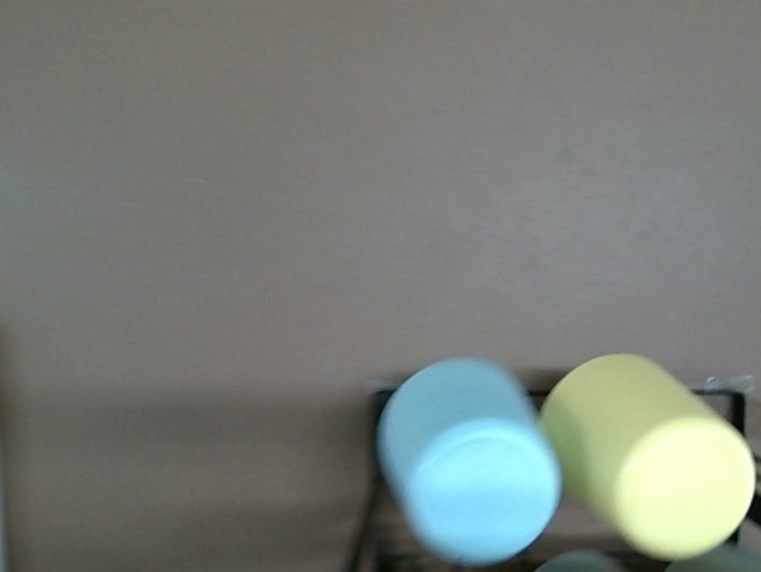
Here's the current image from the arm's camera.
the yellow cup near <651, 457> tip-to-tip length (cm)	9.4
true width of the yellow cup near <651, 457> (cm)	5.8
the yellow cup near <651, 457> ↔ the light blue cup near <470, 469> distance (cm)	6.6
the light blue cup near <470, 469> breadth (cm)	5.8
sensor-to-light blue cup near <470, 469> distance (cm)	23.9
